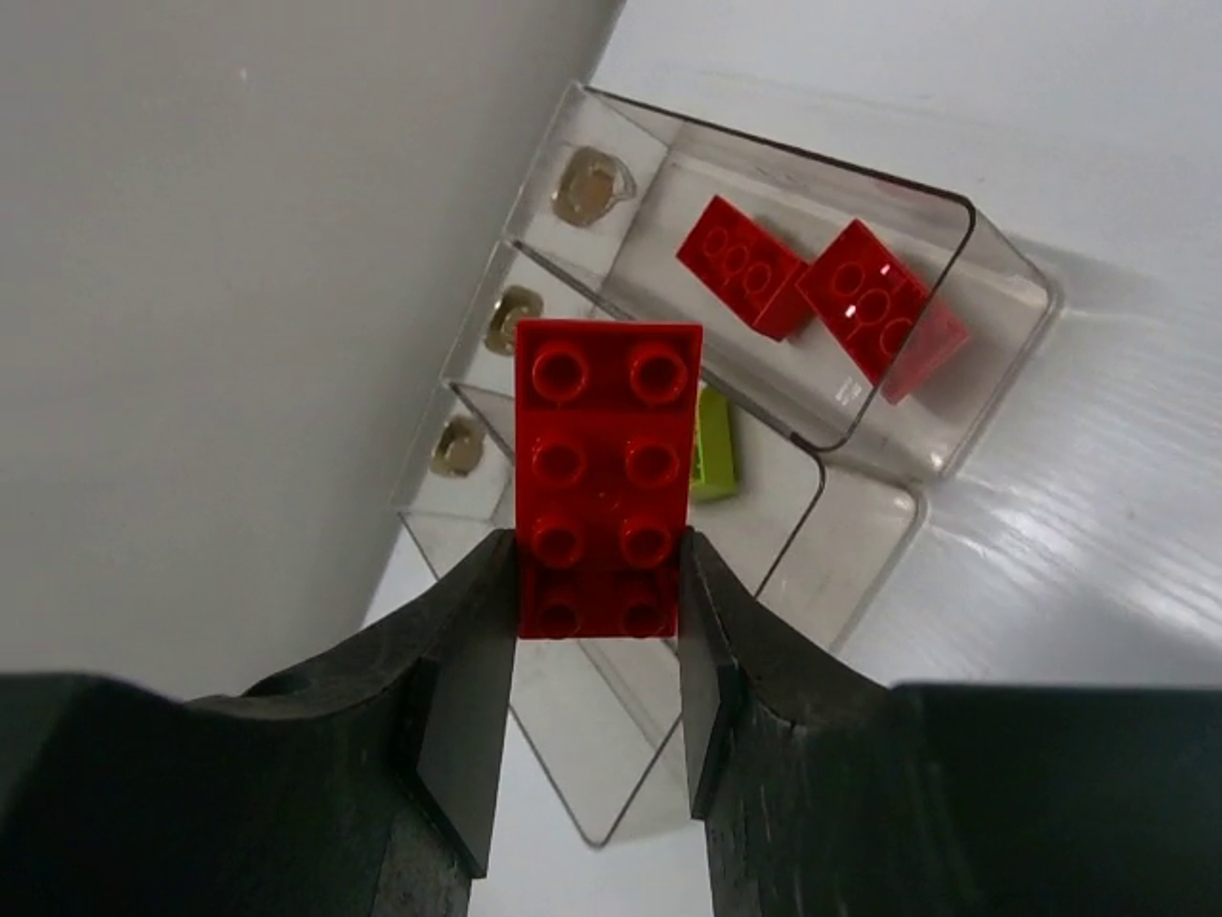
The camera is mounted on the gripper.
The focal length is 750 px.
Operator: Is the long red lego at column 604, row 405 too wide for the robot's fingers, which open to 0.05 m? (yes/no)
Robot: No.
Operator: The long red lego at column 604, row 405 is fixed in place. Closer to the camera or farther from it: which way does the single-stud green brick at column 715, row 482 have to go to reach it?
Robot: Closer.
